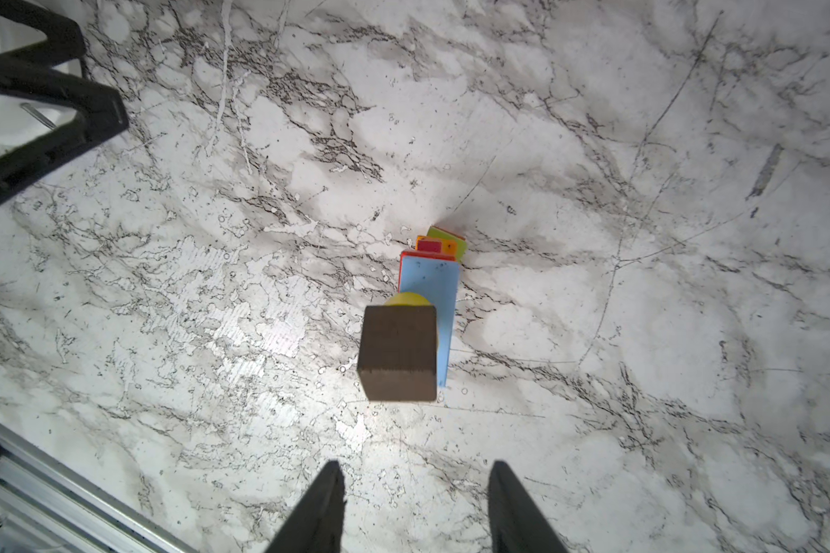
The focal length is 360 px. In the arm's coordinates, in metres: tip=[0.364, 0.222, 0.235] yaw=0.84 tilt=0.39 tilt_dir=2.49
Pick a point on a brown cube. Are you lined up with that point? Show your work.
Brown cube: at (399, 352)
Going straight down, the gripper lands at: (418, 406)
Gap right in the picture: about -0.007 m
Gap up in the picture: about 0.023 m
Picture right, in the arm's axes = (cos(yaw), sin(yaw)) = (cos(0.84), sin(0.84)) = (0.667, 0.745)
Picture up, in the arm's axes = (-sin(yaw), cos(yaw)) = (-0.745, 0.667)
Move = gap right * picture right + gap up * picture up = -0.007 * (0.667, 0.745) + 0.023 * (-0.745, 0.667) = (-0.022, 0.010) m
New position = tip + move = (0.364, 0.222) + (-0.022, 0.010) = (0.342, 0.232) m
Distance to move = sqrt((-0.022)^2 + 0.010^2) = 0.024 m
Lined up (within 0.02 m)? 0.024 >= 0.02, so no
